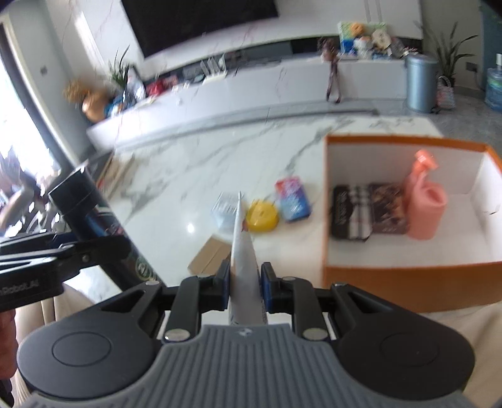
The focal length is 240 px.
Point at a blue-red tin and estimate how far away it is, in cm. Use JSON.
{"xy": [293, 199], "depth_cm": 38.1}
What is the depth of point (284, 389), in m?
0.038
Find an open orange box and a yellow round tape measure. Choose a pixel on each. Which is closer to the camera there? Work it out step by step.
Open orange box: at (408, 276), depth: about 17.4 cm
Yellow round tape measure: at (262, 217), depth: about 36.6 cm
Compare the depths: 17.4 < 36.6
Answer: open orange box
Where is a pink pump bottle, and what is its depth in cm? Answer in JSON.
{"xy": [424, 207], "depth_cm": 25.5}
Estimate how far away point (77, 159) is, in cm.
218.3
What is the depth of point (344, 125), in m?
0.532
